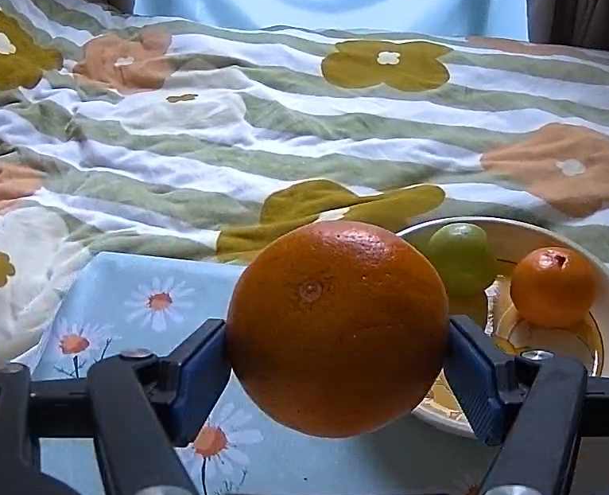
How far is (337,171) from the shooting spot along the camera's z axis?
3.027 feet

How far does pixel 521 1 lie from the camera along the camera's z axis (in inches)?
60.00

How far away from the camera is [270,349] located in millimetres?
134

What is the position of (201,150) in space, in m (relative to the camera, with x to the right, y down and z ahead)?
(-0.175, -0.161, 0.982)

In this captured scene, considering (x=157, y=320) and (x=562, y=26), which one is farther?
(x=562, y=26)

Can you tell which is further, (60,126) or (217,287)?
(60,126)

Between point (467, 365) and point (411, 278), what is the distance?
26 mm

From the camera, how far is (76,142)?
1033 mm

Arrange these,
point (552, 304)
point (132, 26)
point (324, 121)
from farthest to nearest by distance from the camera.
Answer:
point (132, 26)
point (324, 121)
point (552, 304)

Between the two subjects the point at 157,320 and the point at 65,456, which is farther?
the point at 157,320

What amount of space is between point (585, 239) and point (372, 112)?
0.457m

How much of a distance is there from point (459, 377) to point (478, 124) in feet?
3.149

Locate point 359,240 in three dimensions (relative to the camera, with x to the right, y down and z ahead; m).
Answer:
(0.013, -0.002, 0.142)

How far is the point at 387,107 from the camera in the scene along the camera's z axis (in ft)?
3.467

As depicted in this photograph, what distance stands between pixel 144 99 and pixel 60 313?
80.3 cm

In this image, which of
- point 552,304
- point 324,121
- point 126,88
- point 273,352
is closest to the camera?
point 273,352

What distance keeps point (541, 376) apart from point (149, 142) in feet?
3.225

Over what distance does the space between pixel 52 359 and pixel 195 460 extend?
0.134 m

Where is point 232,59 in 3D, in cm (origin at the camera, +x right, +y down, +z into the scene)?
(-15.4, -39.0, 119.2)

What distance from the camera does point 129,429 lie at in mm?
83

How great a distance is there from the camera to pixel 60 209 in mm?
857

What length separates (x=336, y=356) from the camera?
0.130 meters

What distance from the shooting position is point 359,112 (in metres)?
1.047
